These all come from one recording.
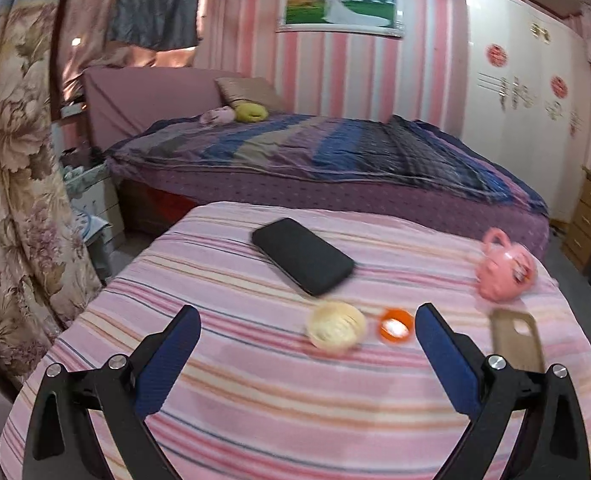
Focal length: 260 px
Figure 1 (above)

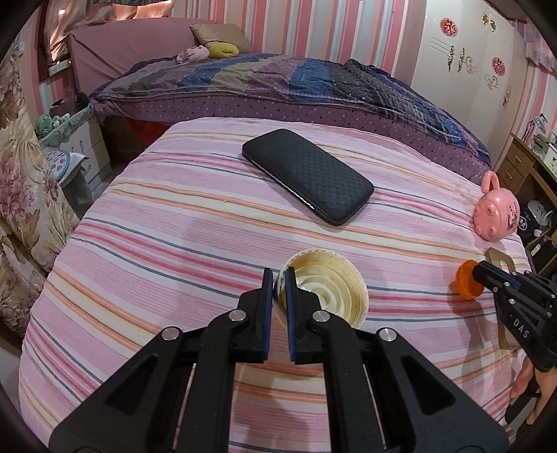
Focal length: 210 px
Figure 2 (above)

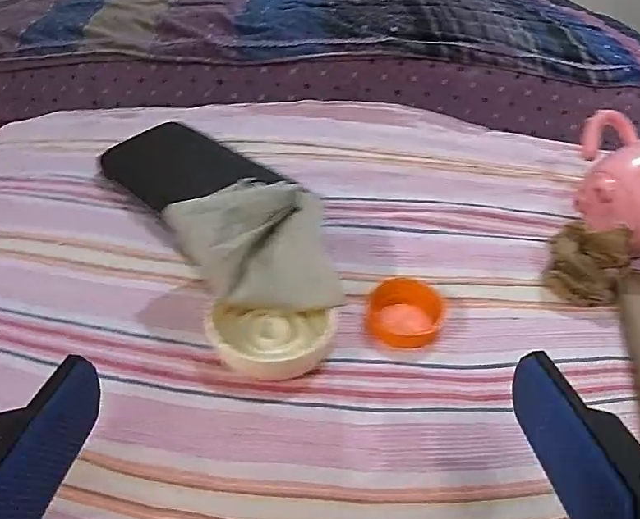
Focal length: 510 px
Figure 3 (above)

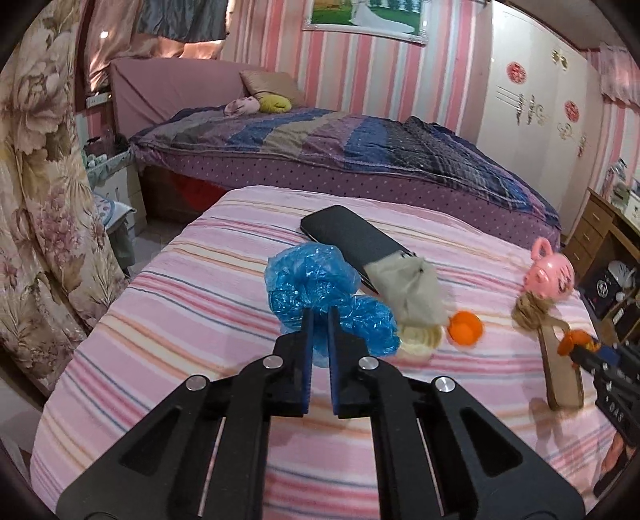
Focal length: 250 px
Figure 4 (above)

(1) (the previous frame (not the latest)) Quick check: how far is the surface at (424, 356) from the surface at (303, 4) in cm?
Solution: 81.6 centimetres
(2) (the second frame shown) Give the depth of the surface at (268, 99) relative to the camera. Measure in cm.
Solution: 66.0 centimetres
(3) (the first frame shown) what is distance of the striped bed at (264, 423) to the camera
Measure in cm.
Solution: 17.5 centimetres
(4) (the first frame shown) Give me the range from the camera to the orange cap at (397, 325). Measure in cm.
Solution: 26.6 centimetres
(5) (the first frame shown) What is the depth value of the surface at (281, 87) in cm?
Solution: 252.5 centimetres
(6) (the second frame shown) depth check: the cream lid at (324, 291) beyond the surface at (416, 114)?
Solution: no
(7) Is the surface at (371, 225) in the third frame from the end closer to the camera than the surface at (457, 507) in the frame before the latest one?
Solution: no
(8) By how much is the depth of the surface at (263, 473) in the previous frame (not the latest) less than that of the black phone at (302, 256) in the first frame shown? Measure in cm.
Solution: 16.7 centimetres
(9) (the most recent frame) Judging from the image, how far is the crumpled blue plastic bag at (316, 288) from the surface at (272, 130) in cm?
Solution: 97.0 centimetres
